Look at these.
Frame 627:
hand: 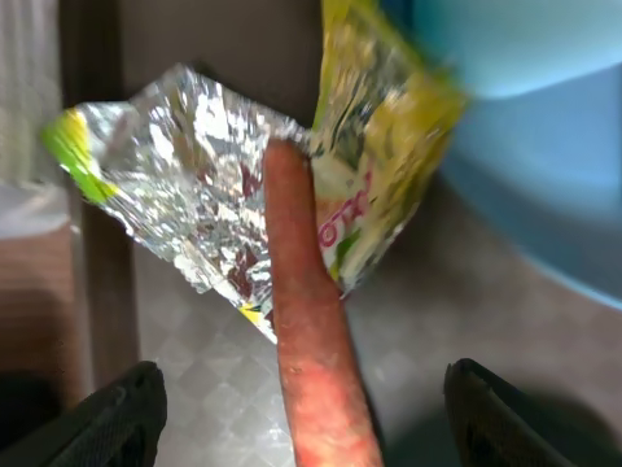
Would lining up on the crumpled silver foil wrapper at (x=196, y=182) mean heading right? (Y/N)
N
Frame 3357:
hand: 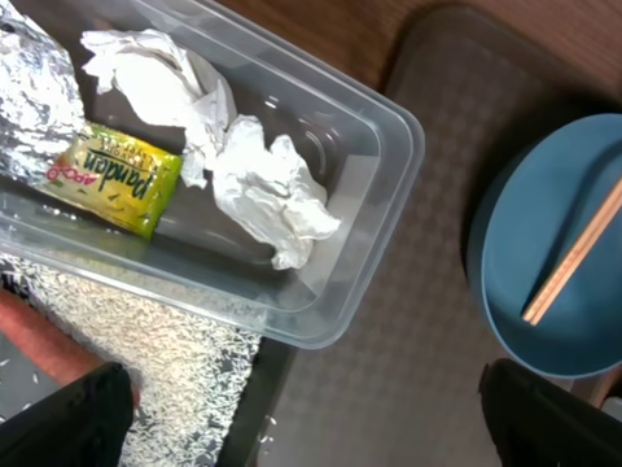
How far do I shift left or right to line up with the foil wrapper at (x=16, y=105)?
16.4 centimeters left
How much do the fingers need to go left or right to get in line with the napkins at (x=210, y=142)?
5.5 centimeters left
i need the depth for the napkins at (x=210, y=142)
24.9 centimeters
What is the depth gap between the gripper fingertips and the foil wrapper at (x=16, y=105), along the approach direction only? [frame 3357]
17.4 centimeters
